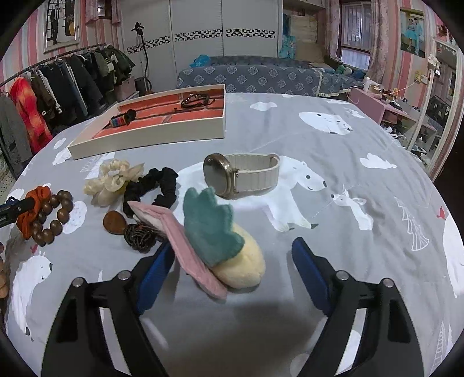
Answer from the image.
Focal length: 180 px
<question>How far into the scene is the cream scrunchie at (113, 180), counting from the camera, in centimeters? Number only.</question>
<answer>15.6</answer>
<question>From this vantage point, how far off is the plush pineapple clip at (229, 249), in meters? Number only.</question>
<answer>0.076</answer>
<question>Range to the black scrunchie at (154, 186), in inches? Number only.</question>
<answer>7.6</answer>
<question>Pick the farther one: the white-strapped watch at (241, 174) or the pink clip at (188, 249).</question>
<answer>white-strapped watch</answer>
